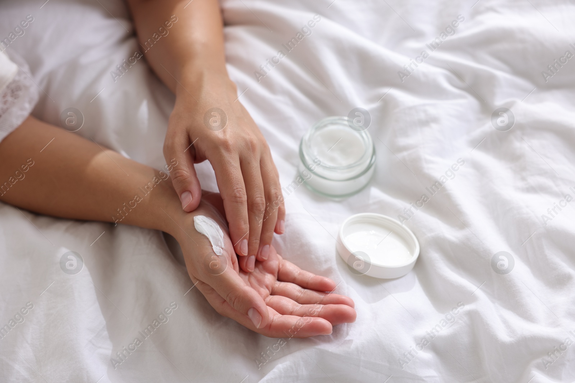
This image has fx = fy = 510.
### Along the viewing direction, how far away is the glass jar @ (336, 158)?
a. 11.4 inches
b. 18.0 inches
b.

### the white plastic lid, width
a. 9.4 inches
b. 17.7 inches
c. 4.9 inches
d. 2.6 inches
d.

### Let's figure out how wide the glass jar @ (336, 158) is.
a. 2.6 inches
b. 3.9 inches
a.

